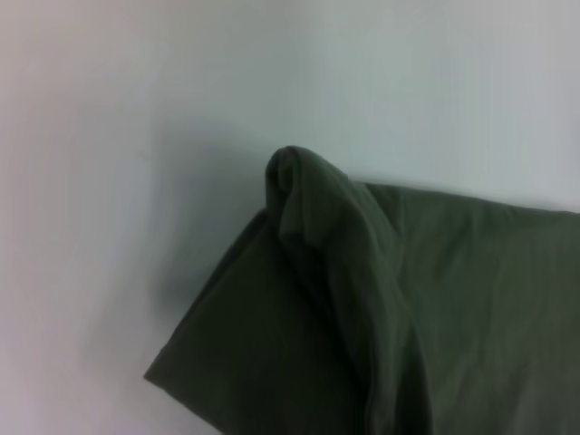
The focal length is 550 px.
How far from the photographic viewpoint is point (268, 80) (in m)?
0.258

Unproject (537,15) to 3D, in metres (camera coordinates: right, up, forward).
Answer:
(0.212, 0.172, 0.466)

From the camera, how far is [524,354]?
36.0cm

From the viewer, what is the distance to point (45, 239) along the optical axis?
0.185 m

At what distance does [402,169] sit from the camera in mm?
317

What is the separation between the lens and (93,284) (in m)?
0.193

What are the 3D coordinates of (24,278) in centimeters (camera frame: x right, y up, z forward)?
(-8.3, -1.9, 17.9)

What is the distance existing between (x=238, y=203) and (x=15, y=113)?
92 mm

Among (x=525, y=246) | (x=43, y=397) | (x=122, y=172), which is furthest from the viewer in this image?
(x=525, y=246)

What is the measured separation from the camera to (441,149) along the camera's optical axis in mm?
346

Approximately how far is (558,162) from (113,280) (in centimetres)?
39.3

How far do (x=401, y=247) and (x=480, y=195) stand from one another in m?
0.095

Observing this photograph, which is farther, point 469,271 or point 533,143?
point 533,143

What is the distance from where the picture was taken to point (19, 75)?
18.6cm

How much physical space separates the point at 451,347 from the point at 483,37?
22.4cm

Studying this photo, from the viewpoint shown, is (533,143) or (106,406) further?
(533,143)

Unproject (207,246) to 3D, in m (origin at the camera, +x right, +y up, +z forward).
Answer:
(-0.031, -0.011, 0.225)

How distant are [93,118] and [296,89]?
10.5cm

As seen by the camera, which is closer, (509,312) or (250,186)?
(250,186)

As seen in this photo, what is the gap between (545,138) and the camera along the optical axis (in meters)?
0.447

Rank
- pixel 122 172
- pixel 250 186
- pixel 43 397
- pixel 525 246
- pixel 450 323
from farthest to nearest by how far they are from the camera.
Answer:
pixel 525 246
pixel 450 323
pixel 250 186
pixel 122 172
pixel 43 397

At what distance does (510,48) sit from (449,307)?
0.726ft

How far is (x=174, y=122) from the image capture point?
222mm
